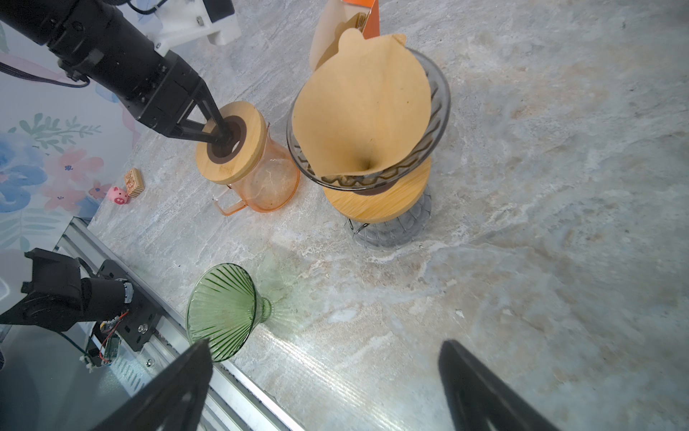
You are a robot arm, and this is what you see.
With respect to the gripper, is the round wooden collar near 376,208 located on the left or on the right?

right

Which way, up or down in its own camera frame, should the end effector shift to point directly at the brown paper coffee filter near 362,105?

up

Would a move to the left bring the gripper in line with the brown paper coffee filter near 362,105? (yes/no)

No

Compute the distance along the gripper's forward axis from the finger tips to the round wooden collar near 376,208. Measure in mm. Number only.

124

